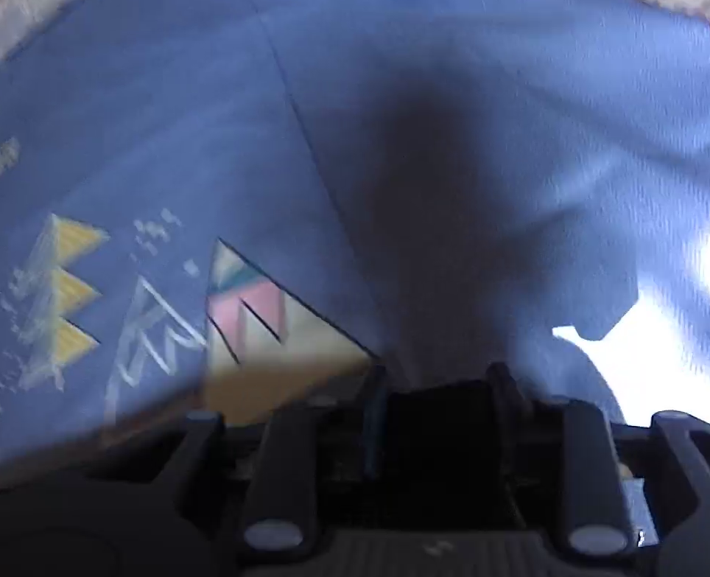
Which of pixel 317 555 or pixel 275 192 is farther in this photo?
pixel 275 192

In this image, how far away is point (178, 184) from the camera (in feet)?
1.037

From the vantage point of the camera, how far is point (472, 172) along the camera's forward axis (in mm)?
239

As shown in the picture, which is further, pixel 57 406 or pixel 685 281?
pixel 57 406

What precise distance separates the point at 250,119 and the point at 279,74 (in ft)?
0.133

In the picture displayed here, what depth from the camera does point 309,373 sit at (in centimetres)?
22.1

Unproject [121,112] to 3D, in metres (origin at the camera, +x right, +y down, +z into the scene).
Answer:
(-0.187, -0.132, 0.399)

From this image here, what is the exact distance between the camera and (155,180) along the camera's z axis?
1.075 ft

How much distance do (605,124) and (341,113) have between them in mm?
139

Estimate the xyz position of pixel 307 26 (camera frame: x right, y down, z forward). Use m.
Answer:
(-0.038, -0.180, 0.361)

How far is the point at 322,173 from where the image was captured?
275 mm

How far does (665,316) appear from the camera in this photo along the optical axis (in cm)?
17.7

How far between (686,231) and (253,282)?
18.6 centimetres

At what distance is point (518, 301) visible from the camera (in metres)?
0.202

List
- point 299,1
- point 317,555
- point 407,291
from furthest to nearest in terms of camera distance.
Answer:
1. point 299,1
2. point 407,291
3. point 317,555

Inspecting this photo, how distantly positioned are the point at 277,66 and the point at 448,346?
0.764 feet

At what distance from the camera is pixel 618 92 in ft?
0.764

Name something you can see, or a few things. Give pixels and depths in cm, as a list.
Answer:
- sheet [483,32]: 29.1 cm
